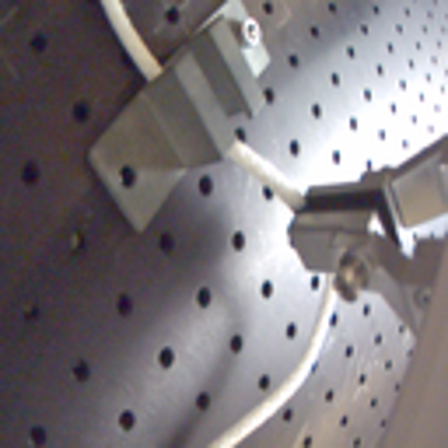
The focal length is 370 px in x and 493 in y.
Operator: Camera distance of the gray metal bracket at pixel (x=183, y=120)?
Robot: 123 mm
